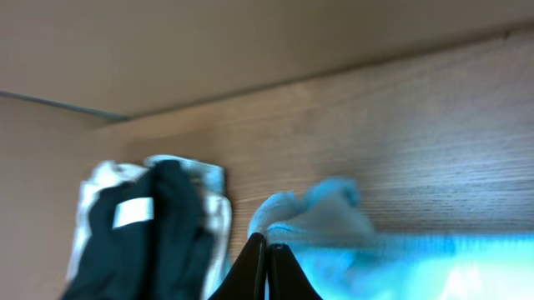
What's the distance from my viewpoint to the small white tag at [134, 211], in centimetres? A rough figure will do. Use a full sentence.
The distance between the lens and the small white tag at [134, 211] is 30 centimetres.

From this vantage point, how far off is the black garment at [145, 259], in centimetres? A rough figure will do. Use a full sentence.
From the lens, the black garment at [145, 259] is about 28 centimetres away.

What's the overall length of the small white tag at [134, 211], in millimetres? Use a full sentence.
The length of the small white tag at [134, 211] is about 46 millimetres.

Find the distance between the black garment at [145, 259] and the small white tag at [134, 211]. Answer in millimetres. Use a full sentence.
The distance from the black garment at [145, 259] to the small white tag at [134, 211] is 54 millimetres.

